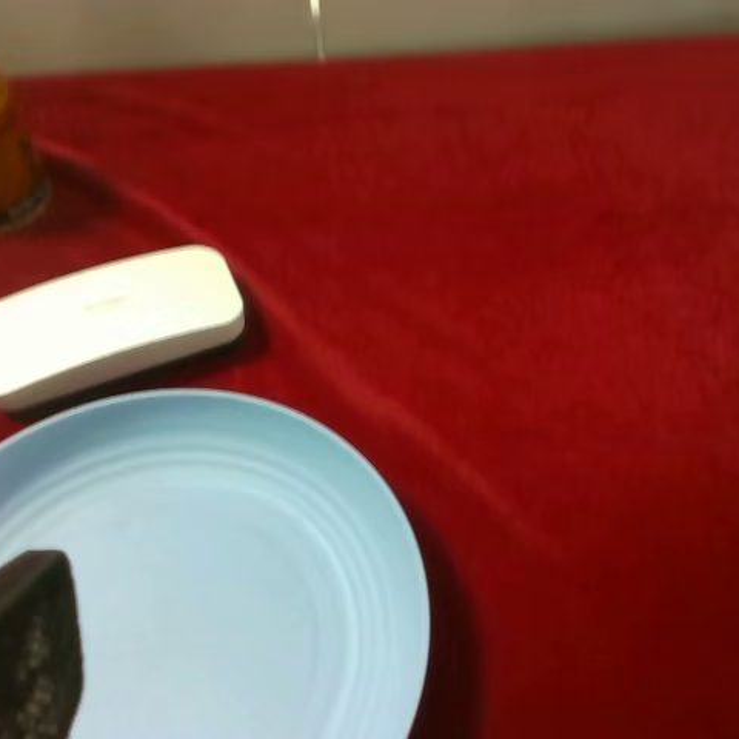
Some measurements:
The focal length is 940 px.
<question>Suppose the right side of the image were blacked out. Would the bar be hidden?
a: no b: yes</question>
<answer>a</answer>
<question>Shifting the gripper to the camera's right: is that moving closer to the bar?
a: yes b: no</question>
<answer>b</answer>
